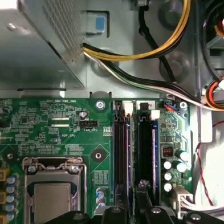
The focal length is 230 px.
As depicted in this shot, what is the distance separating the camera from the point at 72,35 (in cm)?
13.5

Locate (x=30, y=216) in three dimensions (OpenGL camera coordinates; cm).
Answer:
(-6.6, -8.6, -18.8)

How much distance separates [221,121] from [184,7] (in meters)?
0.118

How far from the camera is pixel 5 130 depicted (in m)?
0.196

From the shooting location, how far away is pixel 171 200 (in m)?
0.181

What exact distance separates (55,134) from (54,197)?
5.2cm

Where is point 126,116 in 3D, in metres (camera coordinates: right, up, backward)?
(0.011, -0.004, -0.180)

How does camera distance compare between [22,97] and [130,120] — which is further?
[22,97]

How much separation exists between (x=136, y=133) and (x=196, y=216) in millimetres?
90

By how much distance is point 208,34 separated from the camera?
0.193 m

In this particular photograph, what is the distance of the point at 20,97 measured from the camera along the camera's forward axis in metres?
0.203

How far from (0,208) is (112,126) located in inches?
4.57

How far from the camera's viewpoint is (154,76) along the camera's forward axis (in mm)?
210

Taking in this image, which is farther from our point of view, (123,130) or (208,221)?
(123,130)

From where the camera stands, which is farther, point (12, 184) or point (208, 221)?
point (12, 184)

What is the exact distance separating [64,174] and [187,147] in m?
0.108

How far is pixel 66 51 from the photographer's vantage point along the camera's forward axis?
0.389 feet

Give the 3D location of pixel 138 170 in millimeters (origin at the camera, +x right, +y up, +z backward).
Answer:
(21, -47, -182)

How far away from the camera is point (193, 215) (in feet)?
0.330

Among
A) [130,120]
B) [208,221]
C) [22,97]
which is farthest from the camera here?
[22,97]

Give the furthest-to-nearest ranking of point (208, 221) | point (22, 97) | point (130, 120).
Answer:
point (22, 97)
point (130, 120)
point (208, 221)

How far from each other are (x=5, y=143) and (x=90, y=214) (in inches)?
3.70

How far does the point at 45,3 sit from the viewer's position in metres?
0.078
